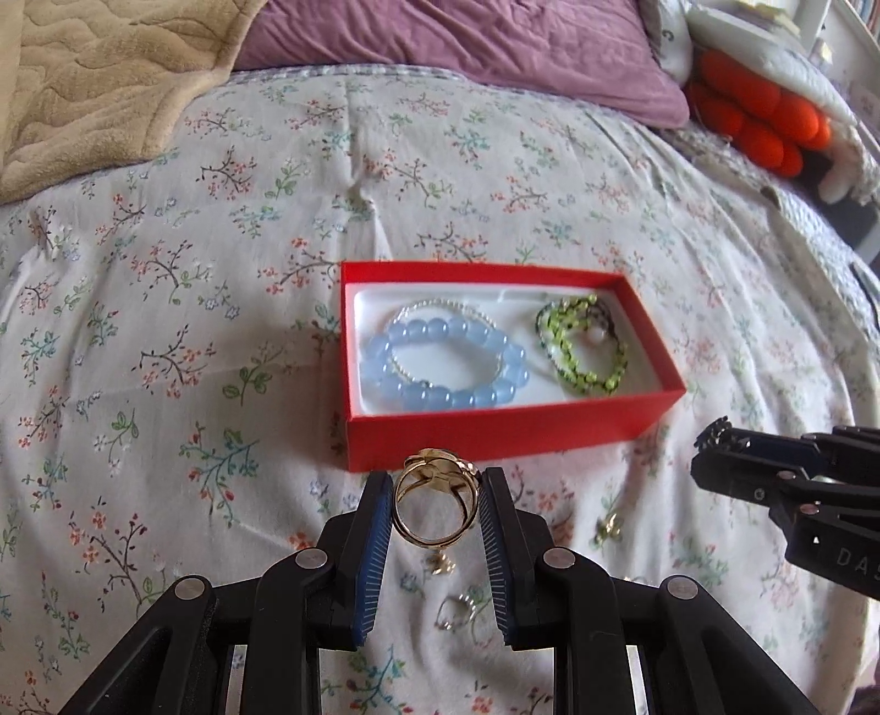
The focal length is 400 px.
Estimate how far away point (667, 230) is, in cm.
37.2
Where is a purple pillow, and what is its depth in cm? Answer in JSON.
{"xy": [572, 48], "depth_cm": 47.7}
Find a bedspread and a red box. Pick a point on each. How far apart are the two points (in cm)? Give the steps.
Bedspread: at (172, 425), depth ≈ 18.1 cm
Red box: at (380, 440), depth ≈ 17.0 cm
Gap across the image ≈ 11.9 cm
Depth gap = 18.1 - 17.0 = 1.1 cm
Distance = √(gap across the image² + depth gap²) = √(11.9² + 1.1²) = 12.0 cm
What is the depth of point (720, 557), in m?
0.196
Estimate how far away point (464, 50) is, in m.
0.457
